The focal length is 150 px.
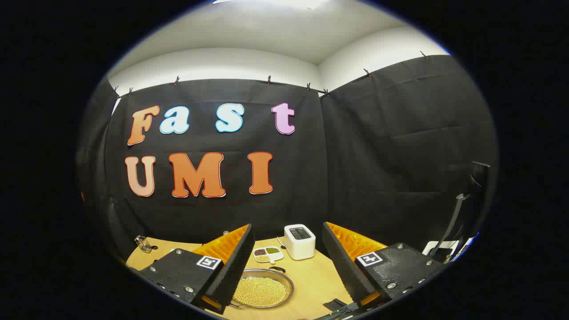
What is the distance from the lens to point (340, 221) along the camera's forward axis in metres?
1.001

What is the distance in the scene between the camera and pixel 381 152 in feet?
2.458

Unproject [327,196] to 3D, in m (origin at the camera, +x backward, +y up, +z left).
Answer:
(-1.129, -0.311, -0.350)

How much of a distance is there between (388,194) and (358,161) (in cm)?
33.7

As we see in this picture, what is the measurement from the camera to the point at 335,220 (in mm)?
1049

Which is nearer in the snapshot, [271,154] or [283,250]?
[283,250]

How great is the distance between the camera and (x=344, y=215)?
0.973 m

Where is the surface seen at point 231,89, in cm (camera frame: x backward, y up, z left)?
(-89.2, 63.9, 40.9)

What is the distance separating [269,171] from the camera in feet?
3.056

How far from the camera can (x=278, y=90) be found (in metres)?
1.021

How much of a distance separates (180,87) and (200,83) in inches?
6.69

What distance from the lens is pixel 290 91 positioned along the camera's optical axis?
106.2 cm

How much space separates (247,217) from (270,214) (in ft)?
0.512

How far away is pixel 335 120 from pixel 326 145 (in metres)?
0.260

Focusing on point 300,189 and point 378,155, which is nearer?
point 378,155

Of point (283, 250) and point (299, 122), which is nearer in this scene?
point (283, 250)

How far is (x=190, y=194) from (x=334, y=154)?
3.612 feet

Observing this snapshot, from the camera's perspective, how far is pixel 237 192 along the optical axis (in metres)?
0.840

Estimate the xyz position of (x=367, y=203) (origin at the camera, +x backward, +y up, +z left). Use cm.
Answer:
(-81.3, -30.4, -55.1)

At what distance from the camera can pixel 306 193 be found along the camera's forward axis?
1.037m

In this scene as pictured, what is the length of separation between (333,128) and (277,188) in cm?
71.3
